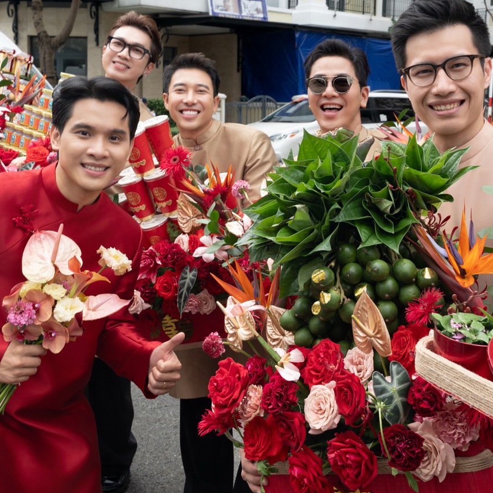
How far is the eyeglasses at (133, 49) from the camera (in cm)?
241.9
